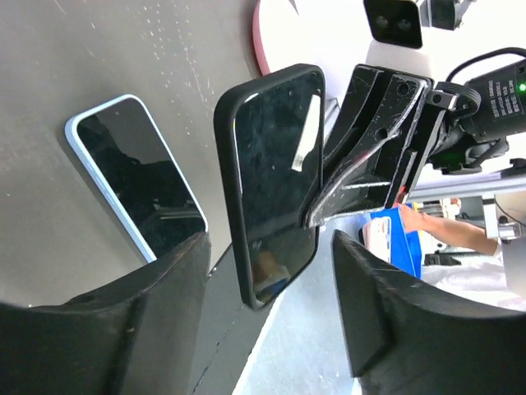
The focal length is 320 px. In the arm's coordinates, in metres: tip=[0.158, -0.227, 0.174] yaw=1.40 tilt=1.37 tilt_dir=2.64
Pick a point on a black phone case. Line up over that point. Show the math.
Black phone case: pixel (225, 111)
Going straight down, the gripper lands at: (86, 261)
Gap right in the image: about -0.034 m (measured in the arm's xy plane; from this camera angle, the point appears right of the landing spot)
Gap up in the image: about 0.050 m
Image right, in the arm's axes = (cos(yaw), sin(yaw)) = (cos(1.40), sin(1.40)) = (0.170, 0.985)
Image up, in the arm's axes = (-sin(yaw), cos(yaw)) = (-0.985, 0.170)
Move = gap right * image right + gap up * image up = -0.034 * (0.170, 0.985) + 0.050 * (-0.985, 0.170) = (-0.055, -0.025) m
Goal = tip + move = (0.158, -0.227) + (-0.055, -0.025) = (0.103, -0.252) m
Length of the move = sqrt((-0.055)^2 + (-0.025)^2) = 0.060 m
Lined up already (within 0.02 m)? 0.060 >= 0.02, so no
